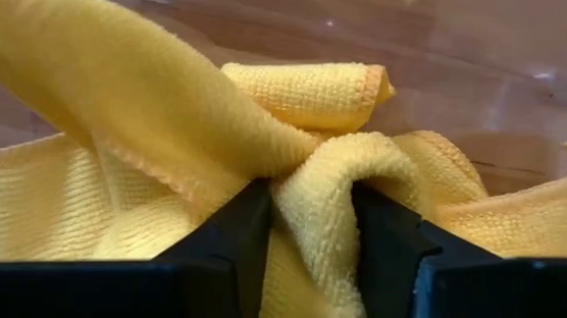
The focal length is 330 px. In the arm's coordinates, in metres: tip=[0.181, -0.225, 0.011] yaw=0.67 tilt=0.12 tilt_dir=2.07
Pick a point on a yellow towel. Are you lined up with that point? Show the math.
Yellow towel: pixel (317, 191)
Spot straight below the gripper: (308, 191)
Error right in the image: about 0.000 m
Error up in the image: about 0.010 m
Image right, in the arm's axes = (cos(yaw), sin(yaw)) = (cos(0.67), sin(0.67)) = (0.784, 0.621)
Image up, in the arm's axes = (-sin(yaw), cos(yaw)) = (-0.621, 0.784)
Move = error right * image right + error up * image up = 0.000 * (0.784, 0.621) + 0.010 * (-0.621, 0.784) = (-0.006, 0.008) m
Target = tip + move = (0.181, -0.225) + (-0.006, 0.008) = (0.175, -0.217) m
Distance to move = sqrt((-0.006)^2 + 0.008^2) = 0.010 m
Lined up (within 0.02 m)? 0.010 < 0.02, so yes
